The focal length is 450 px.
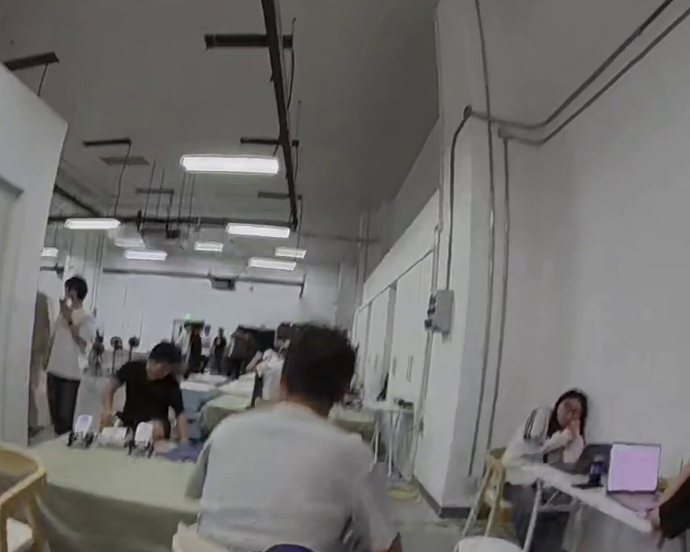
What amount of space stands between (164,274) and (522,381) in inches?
186.29

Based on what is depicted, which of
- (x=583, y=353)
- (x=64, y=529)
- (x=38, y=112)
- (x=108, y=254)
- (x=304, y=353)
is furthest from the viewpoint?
(x=108, y=254)

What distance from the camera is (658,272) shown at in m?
2.001

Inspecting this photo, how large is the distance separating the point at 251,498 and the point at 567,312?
260.2cm

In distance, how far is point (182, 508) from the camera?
5.192 feet

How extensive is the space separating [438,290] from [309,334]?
2.624 meters

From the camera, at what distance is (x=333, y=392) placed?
47.51 inches

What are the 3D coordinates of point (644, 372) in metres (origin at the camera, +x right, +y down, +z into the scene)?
(1.574, 0.412, 1.985)

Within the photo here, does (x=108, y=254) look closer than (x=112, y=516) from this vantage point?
No

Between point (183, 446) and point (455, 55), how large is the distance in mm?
4072

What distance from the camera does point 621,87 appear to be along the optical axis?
2.350 m

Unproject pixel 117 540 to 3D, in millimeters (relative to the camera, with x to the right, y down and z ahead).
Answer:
(-950, 1102, 1488)

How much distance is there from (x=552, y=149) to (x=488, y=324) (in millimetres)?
1457

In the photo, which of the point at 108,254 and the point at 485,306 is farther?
the point at 108,254

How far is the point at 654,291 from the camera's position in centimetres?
202.5

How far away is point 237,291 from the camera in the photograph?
6.010m

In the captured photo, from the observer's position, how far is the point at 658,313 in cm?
197.1

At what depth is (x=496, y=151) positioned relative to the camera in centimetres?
370.1

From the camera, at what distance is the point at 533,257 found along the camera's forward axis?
3395 millimetres

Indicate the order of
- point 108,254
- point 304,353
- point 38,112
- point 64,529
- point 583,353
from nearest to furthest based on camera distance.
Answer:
point 304,353
point 64,529
point 583,353
point 38,112
point 108,254

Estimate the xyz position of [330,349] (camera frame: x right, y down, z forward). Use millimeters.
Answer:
(-38, 200, 1224)

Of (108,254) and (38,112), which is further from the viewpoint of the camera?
(108,254)

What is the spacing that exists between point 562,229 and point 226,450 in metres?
2.834
